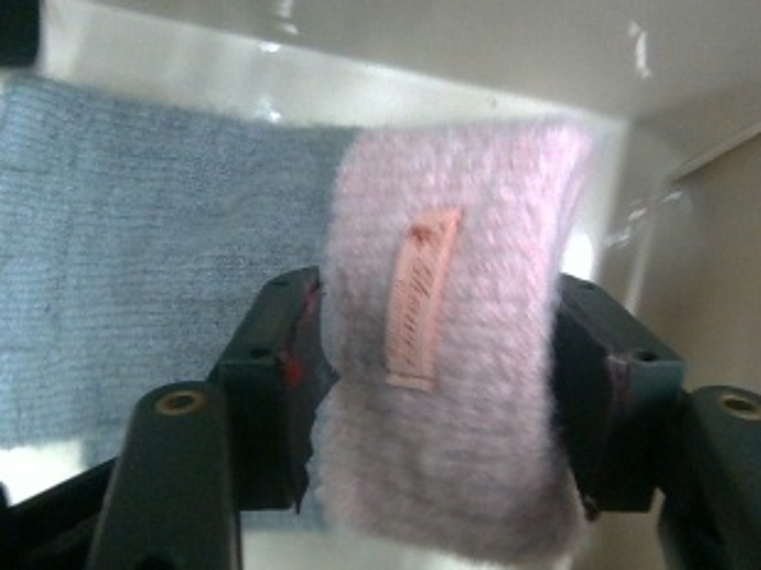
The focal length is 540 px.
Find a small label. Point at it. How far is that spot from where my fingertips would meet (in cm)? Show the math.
Where the fingertips would meet: pixel (423, 330), depth ≈ 11.4 cm
Small label: pixel (416, 300), depth ≈ 9.0 cm
Ahead = object depth − fingertip depth = 9.0 − 11.4 = -2.4 cm
Right of the fingertips ≈ -0.3 cm
Down from the fingertips ≈ -0.7 cm
Total distance = √(ahead² + right² + down²) = √((-2.4)² + (-0.3)² + (-0.7)²) = 2.5 cm
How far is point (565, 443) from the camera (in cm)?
8.5
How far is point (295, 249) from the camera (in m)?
0.137
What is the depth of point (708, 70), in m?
0.118
